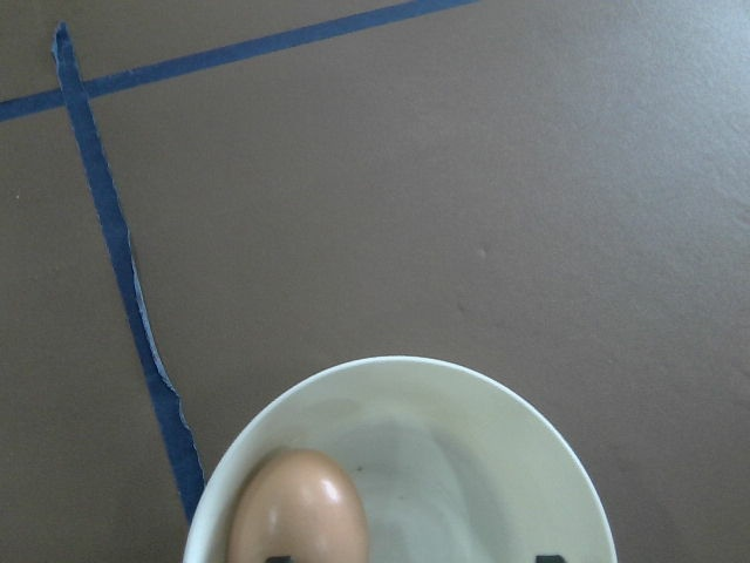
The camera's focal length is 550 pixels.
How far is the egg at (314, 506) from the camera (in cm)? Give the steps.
Physical size ≈ 3.8 cm
Edge pixels: (237, 506), (361, 506)
Apparent size = 361 − 237 = 124 px
Depth = focal length × physical size ÷ apparent size = 550 × 3.8 ÷ 124 = 16.9 cm
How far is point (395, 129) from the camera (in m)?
0.26
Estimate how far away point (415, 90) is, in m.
0.26
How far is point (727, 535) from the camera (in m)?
0.21
